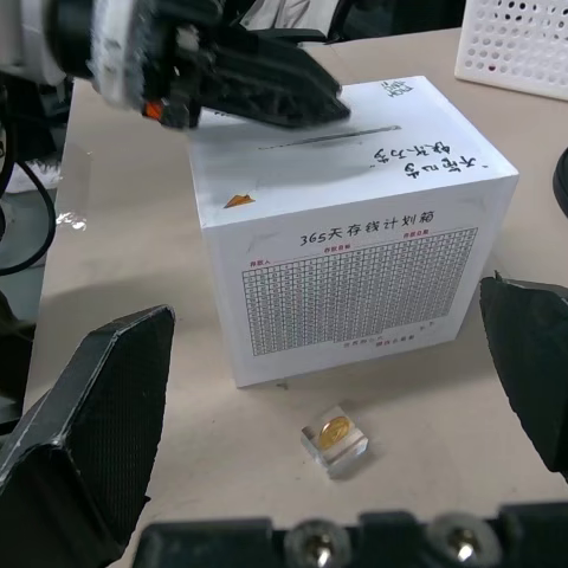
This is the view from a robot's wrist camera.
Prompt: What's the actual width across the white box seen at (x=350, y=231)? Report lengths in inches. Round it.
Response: roughly 6 inches

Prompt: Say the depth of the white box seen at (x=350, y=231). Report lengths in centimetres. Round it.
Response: It's about 24 centimetres away.

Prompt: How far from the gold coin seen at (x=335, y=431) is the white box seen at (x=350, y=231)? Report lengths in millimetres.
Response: 120 millimetres

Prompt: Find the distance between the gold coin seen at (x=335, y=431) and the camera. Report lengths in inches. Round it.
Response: I'd say 11 inches.

